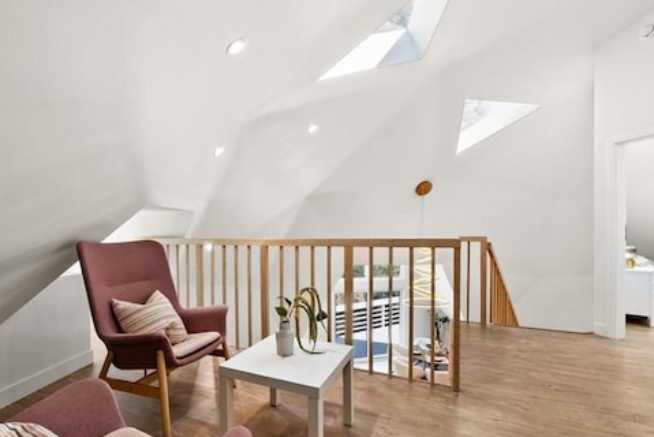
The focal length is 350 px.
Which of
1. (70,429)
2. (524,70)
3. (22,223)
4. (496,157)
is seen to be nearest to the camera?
(70,429)

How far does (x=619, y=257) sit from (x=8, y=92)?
179 inches

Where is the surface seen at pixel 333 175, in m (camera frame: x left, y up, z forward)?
(-0.06, 0.65, 5.39)

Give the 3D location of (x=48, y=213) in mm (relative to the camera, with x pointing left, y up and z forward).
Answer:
(1471, 25, 1700)

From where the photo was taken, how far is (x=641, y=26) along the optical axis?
129 inches

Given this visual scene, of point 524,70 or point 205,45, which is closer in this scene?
point 205,45

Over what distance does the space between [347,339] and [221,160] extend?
2.04 metres

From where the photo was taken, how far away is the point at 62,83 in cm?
132

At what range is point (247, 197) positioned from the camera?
432cm

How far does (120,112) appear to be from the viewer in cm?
169

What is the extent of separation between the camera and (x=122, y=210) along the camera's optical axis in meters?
2.31

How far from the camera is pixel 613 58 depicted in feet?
11.5

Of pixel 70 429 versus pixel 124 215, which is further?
pixel 124 215

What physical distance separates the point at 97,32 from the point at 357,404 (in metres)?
2.31

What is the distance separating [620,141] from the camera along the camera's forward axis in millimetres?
3444

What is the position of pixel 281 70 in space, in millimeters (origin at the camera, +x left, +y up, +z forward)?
(357, 1112, 2635)

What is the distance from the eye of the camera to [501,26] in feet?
10.5

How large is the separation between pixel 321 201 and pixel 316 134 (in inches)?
66.2

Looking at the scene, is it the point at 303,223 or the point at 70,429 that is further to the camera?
the point at 303,223

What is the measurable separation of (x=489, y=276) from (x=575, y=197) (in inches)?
59.4

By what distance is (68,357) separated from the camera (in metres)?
2.41

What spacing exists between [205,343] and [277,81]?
6.52 ft

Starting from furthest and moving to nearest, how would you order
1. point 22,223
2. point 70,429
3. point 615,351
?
point 615,351 > point 22,223 > point 70,429
